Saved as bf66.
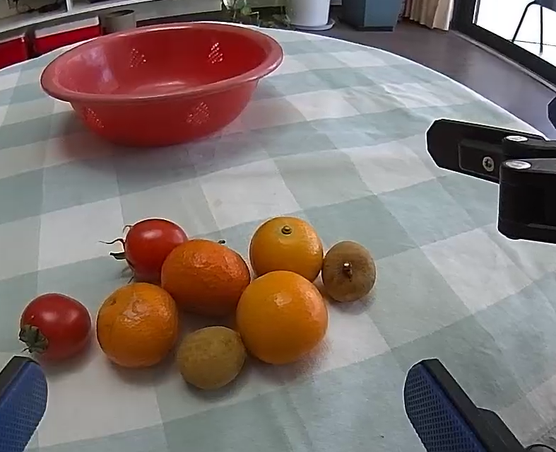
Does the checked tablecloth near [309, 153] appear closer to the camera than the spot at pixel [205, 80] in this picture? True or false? true
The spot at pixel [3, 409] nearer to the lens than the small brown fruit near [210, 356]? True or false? true
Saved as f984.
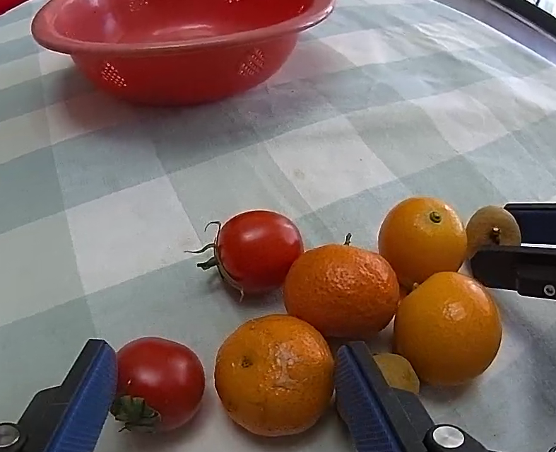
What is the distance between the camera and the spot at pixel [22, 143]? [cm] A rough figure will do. 22 centimeters.
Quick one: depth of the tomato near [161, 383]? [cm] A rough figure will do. I'd estimate 12 centimeters.
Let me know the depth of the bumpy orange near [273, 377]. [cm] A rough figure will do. Close to 12 centimeters.
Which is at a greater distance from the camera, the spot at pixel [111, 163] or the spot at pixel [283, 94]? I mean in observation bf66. The spot at pixel [283, 94], I'd say.
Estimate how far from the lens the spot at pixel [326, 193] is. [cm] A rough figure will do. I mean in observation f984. 21 centimeters, roughly.
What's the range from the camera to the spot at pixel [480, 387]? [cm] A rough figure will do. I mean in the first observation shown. I'd estimate 17 centimeters.
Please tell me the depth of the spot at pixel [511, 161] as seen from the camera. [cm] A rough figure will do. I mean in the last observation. The depth is 24 centimeters.
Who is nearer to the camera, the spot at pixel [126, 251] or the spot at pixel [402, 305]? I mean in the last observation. The spot at pixel [402, 305] sits closer.
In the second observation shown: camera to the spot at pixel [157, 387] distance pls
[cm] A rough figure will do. Its depth is about 11 centimeters.
